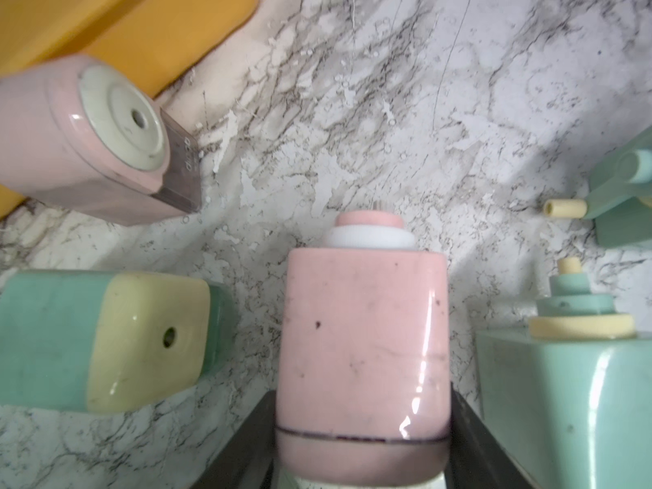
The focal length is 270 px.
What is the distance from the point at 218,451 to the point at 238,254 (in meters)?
0.115

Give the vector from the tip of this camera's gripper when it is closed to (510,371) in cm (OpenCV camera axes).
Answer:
(6.9, 0.0, 1.5)

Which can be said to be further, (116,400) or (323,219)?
(323,219)

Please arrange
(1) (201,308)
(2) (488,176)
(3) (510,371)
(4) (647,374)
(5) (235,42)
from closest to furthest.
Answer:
(4) (647,374) → (3) (510,371) → (1) (201,308) → (2) (488,176) → (5) (235,42)

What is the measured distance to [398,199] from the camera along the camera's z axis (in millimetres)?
182

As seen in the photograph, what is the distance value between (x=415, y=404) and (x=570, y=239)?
0.162 m

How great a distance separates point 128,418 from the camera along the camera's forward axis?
19.0 cm

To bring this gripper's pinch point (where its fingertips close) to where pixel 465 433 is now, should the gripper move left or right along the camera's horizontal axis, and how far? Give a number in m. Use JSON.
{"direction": "right", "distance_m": 0.026}

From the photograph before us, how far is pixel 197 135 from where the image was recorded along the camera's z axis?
0.220m

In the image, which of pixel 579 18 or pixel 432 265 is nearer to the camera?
pixel 432 265

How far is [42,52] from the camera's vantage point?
16.2 centimetres

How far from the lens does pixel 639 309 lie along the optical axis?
0.142 meters

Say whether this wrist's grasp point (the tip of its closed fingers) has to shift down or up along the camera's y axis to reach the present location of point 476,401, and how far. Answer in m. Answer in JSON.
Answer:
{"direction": "down", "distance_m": 0.036}

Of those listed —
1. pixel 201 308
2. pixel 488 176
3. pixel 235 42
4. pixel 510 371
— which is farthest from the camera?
pixel 235 42

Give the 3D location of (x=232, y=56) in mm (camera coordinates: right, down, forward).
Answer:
(-71, -138, 227)

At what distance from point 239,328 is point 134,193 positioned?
0.312ft

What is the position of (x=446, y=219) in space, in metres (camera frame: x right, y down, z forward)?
(0.080, -0.015, 0.173)

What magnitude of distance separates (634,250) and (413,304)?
0.595ft

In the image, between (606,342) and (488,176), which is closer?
(606,342)

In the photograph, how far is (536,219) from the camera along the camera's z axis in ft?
0.533

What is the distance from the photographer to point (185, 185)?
7.41 inches

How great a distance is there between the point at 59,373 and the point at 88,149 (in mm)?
88

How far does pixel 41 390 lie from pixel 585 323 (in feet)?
0.675

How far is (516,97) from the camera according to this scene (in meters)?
0.179

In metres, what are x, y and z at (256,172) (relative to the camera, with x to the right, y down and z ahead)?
(-0.049, -0.049, 0.205)

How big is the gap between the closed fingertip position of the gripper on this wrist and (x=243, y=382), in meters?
0.110

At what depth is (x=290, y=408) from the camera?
0.256 ft
